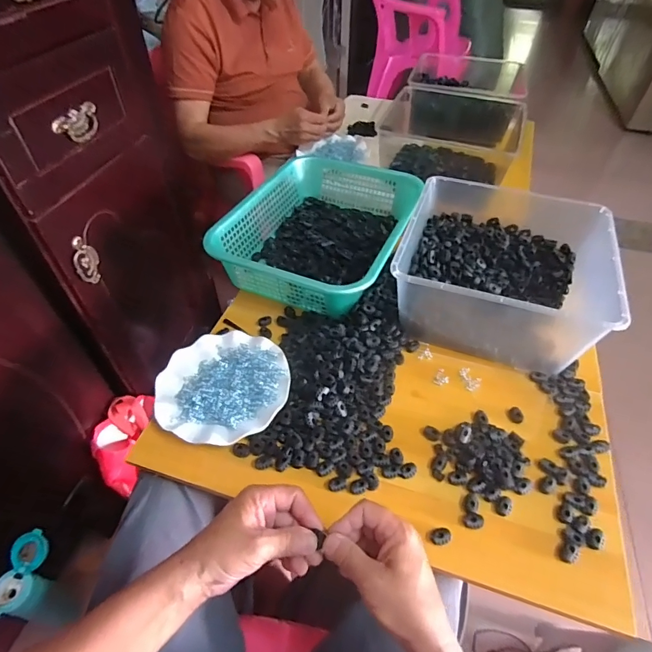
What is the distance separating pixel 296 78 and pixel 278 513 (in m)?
1.20

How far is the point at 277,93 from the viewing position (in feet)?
3.87

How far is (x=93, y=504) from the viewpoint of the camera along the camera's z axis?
864 millimetres

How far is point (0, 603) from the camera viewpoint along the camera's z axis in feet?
2.17

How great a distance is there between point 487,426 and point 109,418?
74.3 centimetres

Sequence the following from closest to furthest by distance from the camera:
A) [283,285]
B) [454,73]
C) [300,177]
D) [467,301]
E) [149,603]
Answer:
[149,603]
[467,301]
[283,285]
[300,177]
[454,73]

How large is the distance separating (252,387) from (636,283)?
6.564 feet

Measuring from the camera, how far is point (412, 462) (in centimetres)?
52.4

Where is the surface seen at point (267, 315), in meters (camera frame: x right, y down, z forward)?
(-0.099, -0.018, 0.695)

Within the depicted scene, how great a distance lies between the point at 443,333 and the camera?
630 mm

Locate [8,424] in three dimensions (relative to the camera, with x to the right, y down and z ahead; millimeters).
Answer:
(-533, 166, 693)

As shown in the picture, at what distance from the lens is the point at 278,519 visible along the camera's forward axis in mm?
411

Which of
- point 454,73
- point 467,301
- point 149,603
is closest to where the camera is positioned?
point 149,603

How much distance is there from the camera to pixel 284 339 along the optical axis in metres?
0.65

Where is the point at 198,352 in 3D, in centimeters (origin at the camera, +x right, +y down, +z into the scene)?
(-19.2, 4.0, 62.3)

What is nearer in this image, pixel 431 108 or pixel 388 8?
pixel 431 108

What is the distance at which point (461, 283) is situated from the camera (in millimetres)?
684

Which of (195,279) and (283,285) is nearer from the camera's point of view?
(283,285)

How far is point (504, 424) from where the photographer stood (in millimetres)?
557

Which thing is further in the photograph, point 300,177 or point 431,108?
point 431,108

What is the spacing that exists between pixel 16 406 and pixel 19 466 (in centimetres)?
12.0

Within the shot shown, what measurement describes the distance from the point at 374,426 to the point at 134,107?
27.16 inches

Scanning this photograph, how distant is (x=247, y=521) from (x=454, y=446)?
11.24 inches
